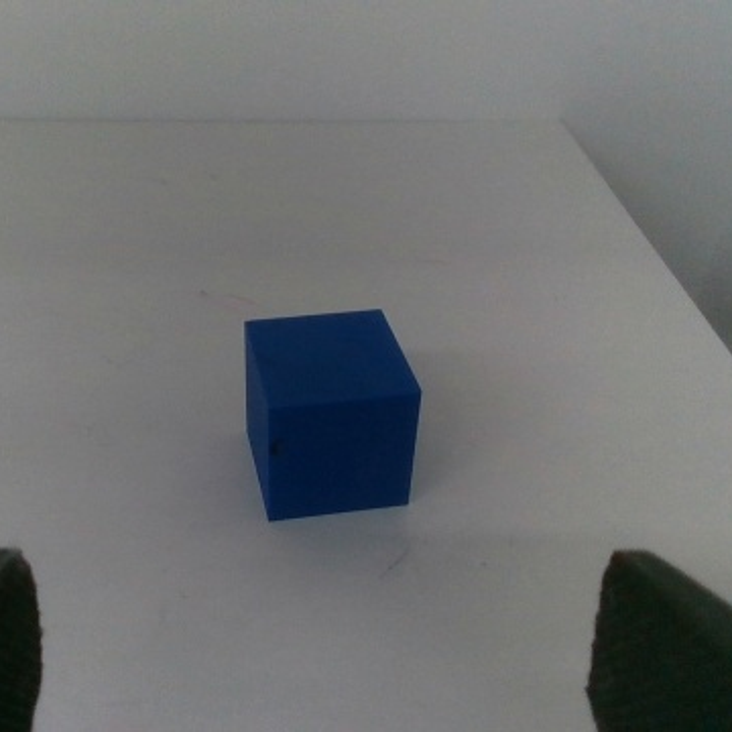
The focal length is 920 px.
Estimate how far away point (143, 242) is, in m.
0.481
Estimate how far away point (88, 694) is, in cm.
25.6
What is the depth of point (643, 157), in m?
0.635
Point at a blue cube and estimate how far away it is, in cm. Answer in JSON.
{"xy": [328, 413], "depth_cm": 28.7}
